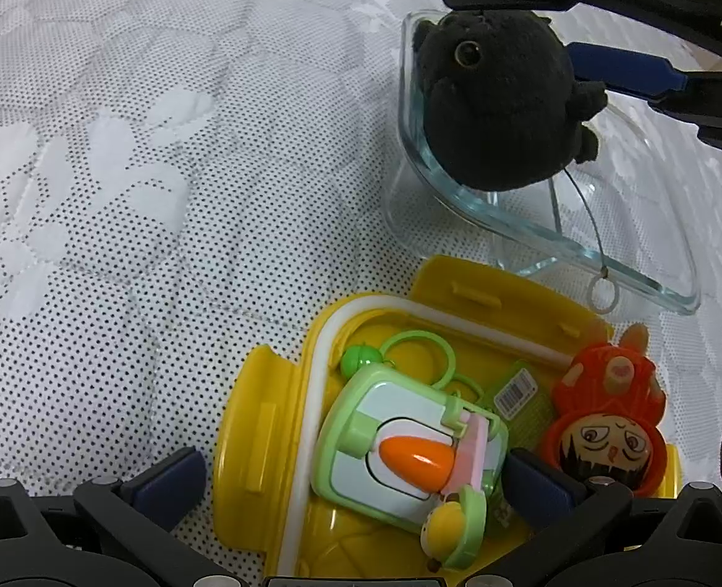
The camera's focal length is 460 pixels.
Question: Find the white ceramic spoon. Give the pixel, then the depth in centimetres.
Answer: white ceramic spoon not visible

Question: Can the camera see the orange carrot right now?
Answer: yes

